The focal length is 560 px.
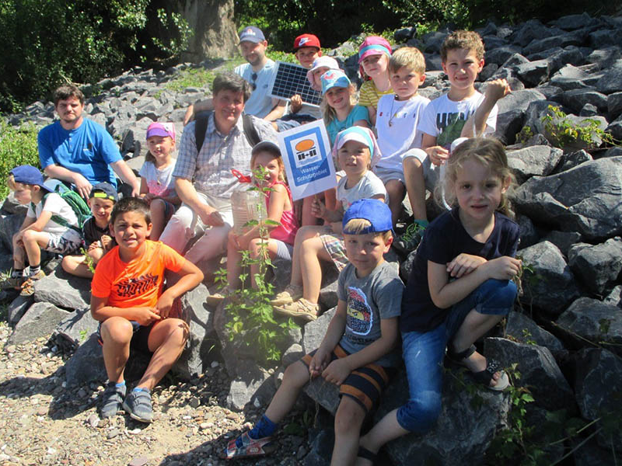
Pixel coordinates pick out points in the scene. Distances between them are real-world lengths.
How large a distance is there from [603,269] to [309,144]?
79.0 inches

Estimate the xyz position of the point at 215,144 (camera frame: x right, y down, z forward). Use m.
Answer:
(-0.78, -0.73, 4.59)

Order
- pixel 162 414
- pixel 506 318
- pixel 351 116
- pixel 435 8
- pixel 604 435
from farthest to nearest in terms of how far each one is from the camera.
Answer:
pixel 435 8, pixel 351 116, pixel 162 414, pixel 506 318, pixel 604 435

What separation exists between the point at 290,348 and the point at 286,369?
38 cm

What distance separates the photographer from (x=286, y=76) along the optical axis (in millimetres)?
5902

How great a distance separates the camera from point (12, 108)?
1247 centimetres

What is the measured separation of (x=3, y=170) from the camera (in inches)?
301

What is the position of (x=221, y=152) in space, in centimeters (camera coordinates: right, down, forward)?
(-74, -66, 461)

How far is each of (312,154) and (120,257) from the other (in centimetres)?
154

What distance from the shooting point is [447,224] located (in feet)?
9.25

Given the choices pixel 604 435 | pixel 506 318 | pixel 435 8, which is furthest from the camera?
pixel 435 8

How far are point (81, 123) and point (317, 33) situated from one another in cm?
960

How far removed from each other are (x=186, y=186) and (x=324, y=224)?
1.18 m

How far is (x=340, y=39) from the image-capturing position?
45.0 ft

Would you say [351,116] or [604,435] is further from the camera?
[351,116]

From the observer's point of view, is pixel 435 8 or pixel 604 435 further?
pixel 435 8

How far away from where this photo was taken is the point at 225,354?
3.90m

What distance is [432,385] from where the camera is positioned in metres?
2.73

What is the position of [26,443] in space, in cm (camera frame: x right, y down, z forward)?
(-181, 133, 352)

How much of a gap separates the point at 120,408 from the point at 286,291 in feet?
4.48

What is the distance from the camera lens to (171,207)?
481 centimetres

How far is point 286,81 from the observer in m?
5.86

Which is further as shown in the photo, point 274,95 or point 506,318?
point 274,95
